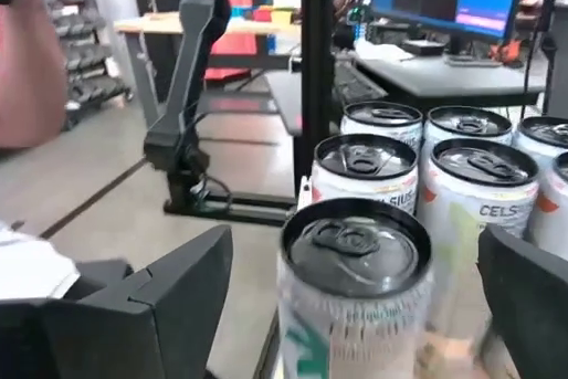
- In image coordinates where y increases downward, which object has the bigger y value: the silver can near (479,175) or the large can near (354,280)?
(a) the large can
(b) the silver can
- (a)
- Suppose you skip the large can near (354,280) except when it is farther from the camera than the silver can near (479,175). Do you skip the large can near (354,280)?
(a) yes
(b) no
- (a)
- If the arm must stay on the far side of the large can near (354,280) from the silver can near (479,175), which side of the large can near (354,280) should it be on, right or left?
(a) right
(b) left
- (b)
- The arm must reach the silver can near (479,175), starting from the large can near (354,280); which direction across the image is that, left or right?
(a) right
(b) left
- (a)
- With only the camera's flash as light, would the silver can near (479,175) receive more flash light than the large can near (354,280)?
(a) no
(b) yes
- (a)
